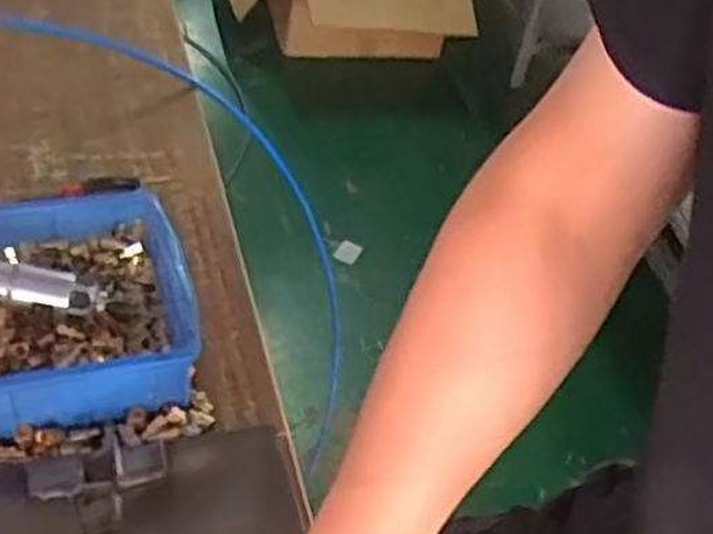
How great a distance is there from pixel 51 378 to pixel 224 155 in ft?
4.287

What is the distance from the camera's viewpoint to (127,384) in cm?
67.8

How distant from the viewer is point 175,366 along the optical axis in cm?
67.8

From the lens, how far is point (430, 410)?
0.433 metres

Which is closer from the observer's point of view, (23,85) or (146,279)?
(146,279)

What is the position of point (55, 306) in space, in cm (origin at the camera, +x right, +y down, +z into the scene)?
(-24.8, 3.3, 72.4)

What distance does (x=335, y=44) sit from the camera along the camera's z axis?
268.7cm

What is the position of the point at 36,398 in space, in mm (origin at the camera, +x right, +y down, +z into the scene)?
(-239, 98, 652)

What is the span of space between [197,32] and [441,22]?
754mm

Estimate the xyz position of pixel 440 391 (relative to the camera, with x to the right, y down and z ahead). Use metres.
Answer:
(0.040, 0.060, 0.431)

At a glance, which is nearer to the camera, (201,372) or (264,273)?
(201,372)

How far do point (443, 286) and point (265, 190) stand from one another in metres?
1.551

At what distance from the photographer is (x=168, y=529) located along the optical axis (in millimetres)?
642

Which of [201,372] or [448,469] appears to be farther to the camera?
[201,372]

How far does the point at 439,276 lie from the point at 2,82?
2.588 feet

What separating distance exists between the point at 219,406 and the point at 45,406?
5.77 inches

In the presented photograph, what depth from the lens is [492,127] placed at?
2729 millimetres

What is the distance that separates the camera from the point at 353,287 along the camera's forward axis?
2.027 metres

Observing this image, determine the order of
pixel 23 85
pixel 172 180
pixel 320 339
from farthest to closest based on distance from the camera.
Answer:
pixel 320 339
pixel 23 85
pixel 172 180

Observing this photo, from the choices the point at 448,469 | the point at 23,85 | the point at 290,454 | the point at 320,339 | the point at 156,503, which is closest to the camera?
the point at 448,469

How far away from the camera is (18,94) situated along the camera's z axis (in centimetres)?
103.8

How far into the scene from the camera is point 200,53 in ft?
8.876

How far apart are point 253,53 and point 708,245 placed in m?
2.273
